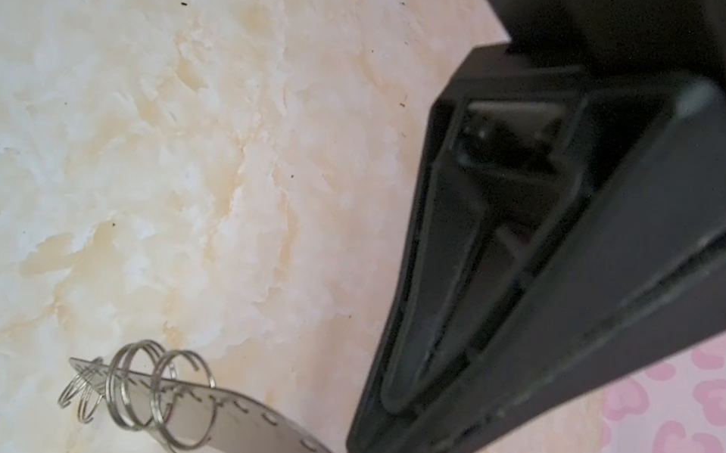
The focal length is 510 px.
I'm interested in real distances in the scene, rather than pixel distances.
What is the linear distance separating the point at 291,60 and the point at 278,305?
17.0 cm

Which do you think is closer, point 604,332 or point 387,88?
point 604,332

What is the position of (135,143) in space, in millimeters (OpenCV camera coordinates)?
(-129, -42, 300)

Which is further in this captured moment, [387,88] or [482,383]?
[387,88]

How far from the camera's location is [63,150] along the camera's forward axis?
0.275 meters

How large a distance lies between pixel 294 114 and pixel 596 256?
329 millimetres

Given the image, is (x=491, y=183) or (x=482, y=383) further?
(x=491, y=183)

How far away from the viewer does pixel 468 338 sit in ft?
0.288

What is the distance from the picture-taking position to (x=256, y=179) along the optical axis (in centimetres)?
34.9

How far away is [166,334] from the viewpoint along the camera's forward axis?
0.284 metres

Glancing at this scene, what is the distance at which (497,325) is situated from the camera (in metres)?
0.087

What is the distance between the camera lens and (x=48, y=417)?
238mm

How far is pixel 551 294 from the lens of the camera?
0.078 m

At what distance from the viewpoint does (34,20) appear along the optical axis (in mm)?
282

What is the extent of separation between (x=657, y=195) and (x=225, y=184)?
290 millimetres

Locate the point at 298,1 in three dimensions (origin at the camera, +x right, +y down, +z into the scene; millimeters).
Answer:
(-48, -156, 413)
